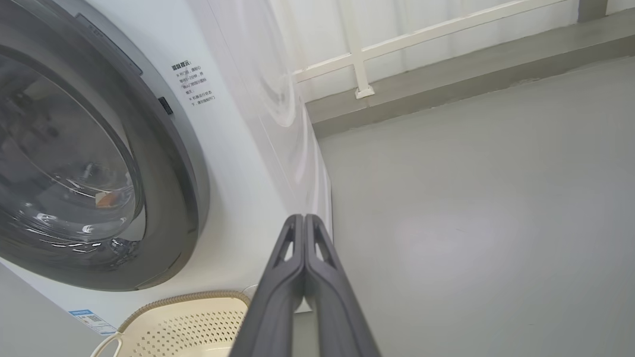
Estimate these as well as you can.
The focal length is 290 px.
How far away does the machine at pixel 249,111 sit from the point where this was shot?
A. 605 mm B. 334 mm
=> B. 334 mm
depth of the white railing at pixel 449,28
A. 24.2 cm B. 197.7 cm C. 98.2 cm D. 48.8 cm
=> C. 98.2 cm
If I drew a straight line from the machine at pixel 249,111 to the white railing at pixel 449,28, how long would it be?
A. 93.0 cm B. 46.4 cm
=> A. 93.0 cm
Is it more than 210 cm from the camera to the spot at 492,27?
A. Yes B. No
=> B. No
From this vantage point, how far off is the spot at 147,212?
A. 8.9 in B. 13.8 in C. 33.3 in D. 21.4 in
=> B. 13.8 in
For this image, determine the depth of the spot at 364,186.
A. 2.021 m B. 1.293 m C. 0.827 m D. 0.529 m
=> C. 0.827 m
